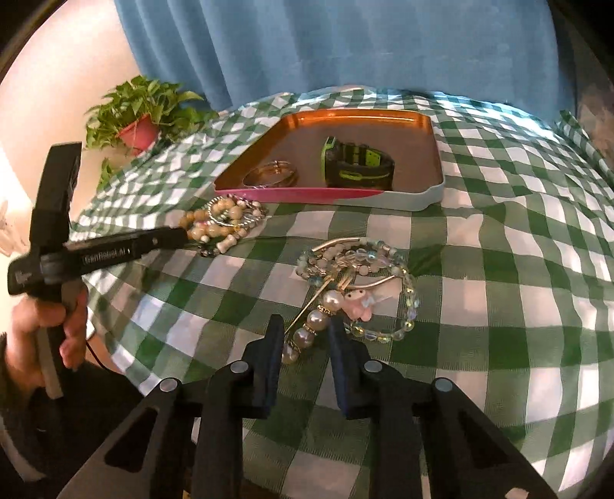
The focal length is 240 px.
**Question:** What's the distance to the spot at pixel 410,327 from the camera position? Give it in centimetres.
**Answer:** 11.8 centimeters

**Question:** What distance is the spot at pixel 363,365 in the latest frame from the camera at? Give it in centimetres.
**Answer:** 7.4 centimeters

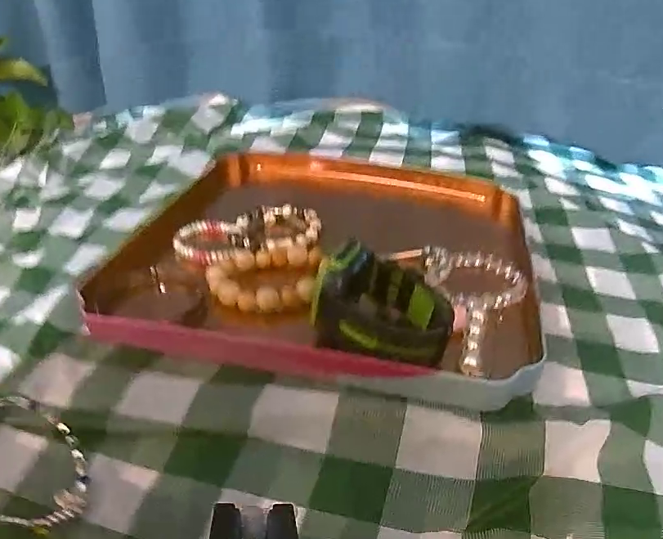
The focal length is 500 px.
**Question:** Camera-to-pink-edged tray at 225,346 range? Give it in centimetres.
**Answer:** 22.7 centimeters

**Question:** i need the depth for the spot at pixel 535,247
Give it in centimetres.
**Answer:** 34.5 centimeters

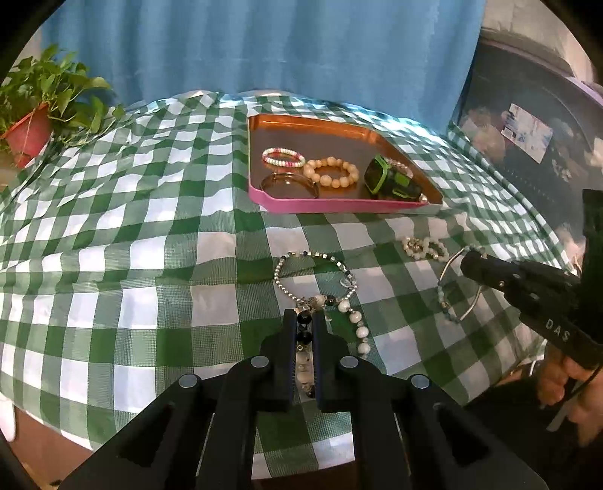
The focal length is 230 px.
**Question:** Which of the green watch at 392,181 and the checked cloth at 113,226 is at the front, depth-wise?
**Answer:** the checked cloth

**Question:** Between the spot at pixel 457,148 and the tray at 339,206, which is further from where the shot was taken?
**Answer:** the spot at pixel 457,148

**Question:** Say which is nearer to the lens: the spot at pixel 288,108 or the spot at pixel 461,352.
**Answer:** the spot at pixel 461,352

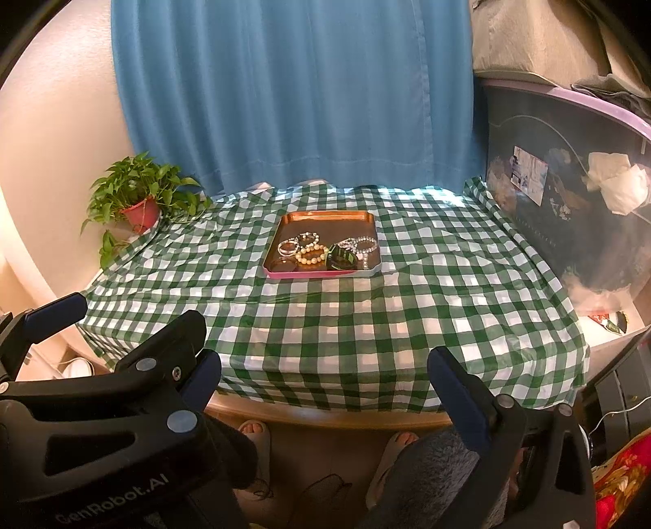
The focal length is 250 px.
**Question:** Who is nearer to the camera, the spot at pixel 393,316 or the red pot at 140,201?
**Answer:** the spot at pixel 393,316

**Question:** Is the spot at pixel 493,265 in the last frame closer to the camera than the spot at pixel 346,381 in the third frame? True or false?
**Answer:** false

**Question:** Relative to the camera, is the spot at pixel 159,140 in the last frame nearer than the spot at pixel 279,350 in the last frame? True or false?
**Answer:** false

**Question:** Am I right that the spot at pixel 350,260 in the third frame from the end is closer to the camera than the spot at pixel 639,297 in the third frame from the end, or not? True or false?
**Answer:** true

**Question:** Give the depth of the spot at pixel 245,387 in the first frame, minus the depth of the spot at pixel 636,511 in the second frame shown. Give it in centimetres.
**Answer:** -9.1 centimeters

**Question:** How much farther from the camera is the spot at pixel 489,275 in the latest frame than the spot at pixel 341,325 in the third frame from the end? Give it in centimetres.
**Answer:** 23.4 centimeters

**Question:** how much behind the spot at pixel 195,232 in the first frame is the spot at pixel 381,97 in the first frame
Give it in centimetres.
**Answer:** 21.1 centimeters

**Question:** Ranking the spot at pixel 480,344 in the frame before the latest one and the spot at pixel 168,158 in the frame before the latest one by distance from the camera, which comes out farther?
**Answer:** the spot at pixel 168,158 in the frame before the latest one

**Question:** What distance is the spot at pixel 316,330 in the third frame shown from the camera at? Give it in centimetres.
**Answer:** 10.0 centimeters

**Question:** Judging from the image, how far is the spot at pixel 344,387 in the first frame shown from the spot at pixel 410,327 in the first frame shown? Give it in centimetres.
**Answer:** 6.9 centimeters

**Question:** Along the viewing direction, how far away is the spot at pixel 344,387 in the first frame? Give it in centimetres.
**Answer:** 6.6 centimeters

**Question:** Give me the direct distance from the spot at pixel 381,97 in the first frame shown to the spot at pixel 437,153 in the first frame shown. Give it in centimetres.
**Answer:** 33.9 centimeters

